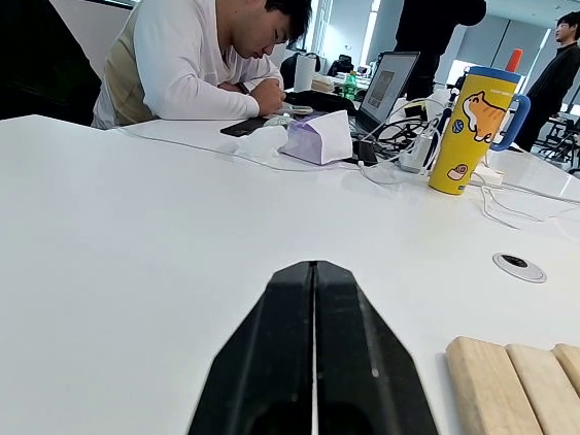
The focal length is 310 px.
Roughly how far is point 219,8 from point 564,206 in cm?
100.1

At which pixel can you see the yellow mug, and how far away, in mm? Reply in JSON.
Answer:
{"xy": [472, 129], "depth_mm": 539}

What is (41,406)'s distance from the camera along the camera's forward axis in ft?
0.485

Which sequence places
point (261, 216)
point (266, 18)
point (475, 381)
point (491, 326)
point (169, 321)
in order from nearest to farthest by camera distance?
point (475, 381) < point (169, 321) < point (491, 326) < point (261, 216) < point (266, 18)

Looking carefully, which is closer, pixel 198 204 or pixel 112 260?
pixel 112 260

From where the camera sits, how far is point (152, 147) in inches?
20.94

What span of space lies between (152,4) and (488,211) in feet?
2.760

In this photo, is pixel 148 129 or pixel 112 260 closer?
pixel 112 260

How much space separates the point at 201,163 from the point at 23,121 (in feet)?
0.953

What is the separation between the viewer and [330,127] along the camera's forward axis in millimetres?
625

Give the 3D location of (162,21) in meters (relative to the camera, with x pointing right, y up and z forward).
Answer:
(-0.280, 0.431, 0.762)

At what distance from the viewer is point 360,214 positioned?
0.425 meters

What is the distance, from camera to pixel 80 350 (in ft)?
0.588

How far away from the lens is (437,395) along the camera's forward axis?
0.180 meters

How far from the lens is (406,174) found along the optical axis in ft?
2.168

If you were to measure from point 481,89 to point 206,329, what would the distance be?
56.0 cm

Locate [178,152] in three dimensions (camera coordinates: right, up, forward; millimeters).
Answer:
(-181, 105, 539)

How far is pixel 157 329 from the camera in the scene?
20.1cm
